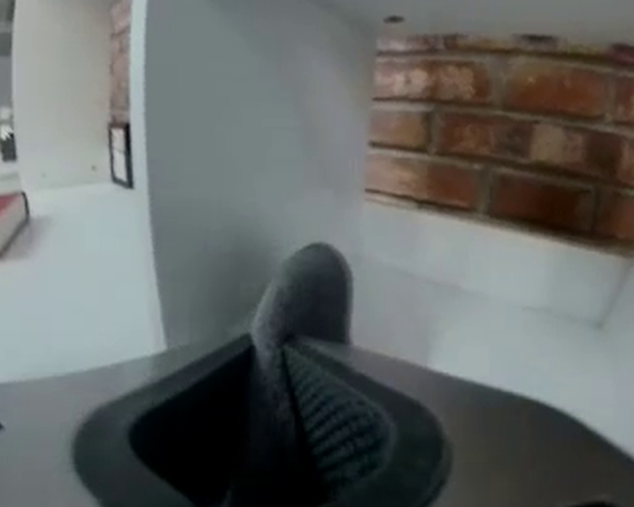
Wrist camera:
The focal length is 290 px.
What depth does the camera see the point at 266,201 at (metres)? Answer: 0.173m
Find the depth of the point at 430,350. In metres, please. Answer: 0.217m
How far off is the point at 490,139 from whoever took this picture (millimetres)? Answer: 291mm
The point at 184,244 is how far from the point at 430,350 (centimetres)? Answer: 18.5cm
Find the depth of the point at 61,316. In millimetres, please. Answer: 200mm
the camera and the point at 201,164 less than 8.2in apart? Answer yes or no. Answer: yes
